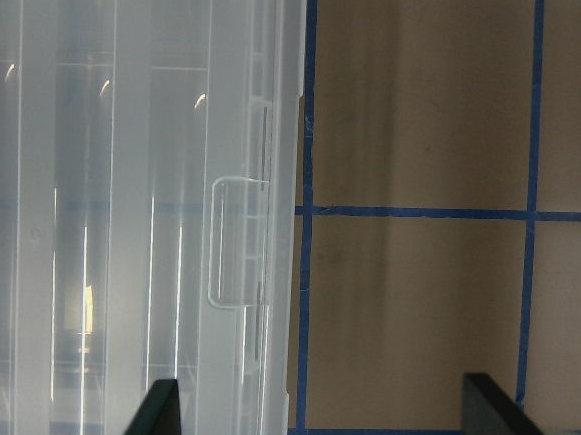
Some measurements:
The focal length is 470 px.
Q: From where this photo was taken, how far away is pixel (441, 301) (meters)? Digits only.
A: 0.497
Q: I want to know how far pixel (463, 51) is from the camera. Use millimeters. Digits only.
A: 483
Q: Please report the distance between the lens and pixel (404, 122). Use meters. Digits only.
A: 0.485
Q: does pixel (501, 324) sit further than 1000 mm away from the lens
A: no
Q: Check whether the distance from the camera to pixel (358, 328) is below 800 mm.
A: yes
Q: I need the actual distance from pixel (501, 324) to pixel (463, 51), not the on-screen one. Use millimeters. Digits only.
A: 291
